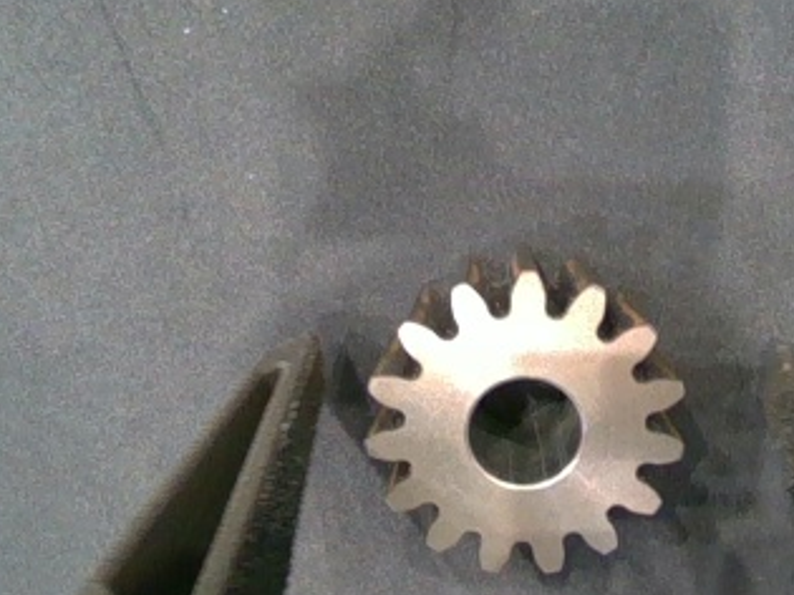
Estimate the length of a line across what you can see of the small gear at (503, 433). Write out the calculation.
Real size ~ 3.9 cm
Opposite edges: (427, 506), (634, 311)
Size in the image = sqrt((634 - 427)**2 + (506 - 311)**2) = 284 px
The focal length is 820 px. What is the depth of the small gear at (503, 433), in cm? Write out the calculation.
Distance = focal length * real size / size in the image = 820 * 3.9 / 284 = 11.3 cm
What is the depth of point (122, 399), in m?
0.14
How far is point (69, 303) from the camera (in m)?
0.13
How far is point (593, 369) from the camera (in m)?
0.11
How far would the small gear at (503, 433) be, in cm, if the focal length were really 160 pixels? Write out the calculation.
Distance = focal length * real size / size in the image = 160 * 3.9 / 284 = 2.2 cm
